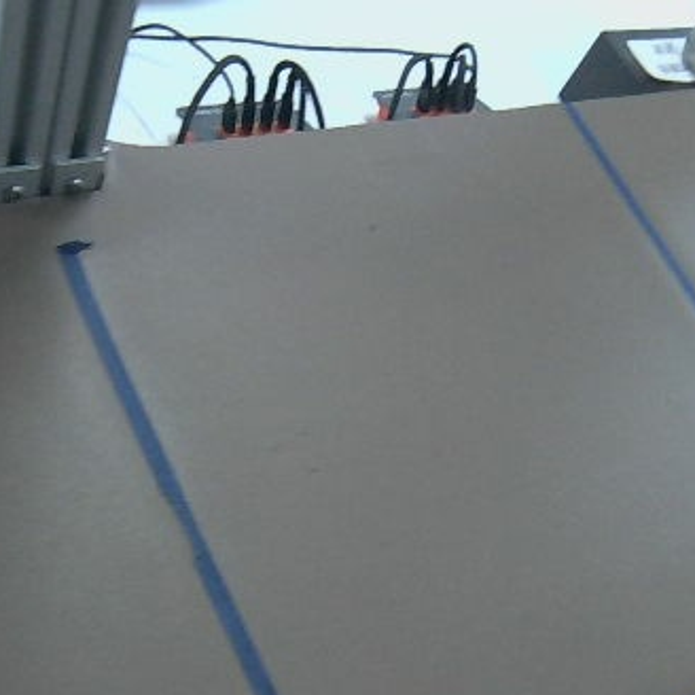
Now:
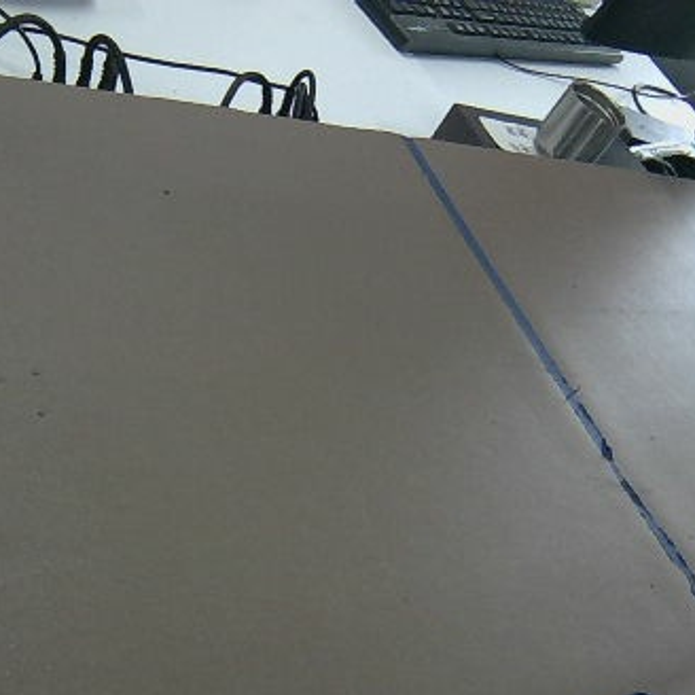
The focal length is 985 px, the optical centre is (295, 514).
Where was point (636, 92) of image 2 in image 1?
out of view
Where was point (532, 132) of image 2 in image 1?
[680, 45]
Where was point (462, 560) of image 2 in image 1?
[650, 542]
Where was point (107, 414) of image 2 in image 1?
[358, 460]
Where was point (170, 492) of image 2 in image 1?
[416, 522]
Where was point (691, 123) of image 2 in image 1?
out of view
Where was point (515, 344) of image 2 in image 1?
[682, 314]
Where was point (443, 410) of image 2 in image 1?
[623, 398]
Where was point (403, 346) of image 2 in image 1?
[583, 339]
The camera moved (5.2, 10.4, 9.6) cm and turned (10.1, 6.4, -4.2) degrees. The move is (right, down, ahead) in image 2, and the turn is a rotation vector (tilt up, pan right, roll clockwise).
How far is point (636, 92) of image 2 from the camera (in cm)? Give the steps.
Same point in image 1: out of view, so can't triangulate
Estimated depth ≈ 122.7 cm
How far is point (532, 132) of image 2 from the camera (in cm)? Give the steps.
Same point in image 1: (680, 45)
Lens distortion: small
Without the rotation = (680, 45) rotated by (-10.1, -6.4, 4.2) degrees = (563, 278)
Shift in y = 278 - 132 = 146 px
Pixels from centre = 278 - 514 = -236 px
Depth = (focal length * move down - pixels from centre * move ahead) / shift = (985 * 10.4 - (-236) * 9.6) / 146 = (10244 - (-2265.6)) / 146 = 12509.6 / 146 = 85.7 cm
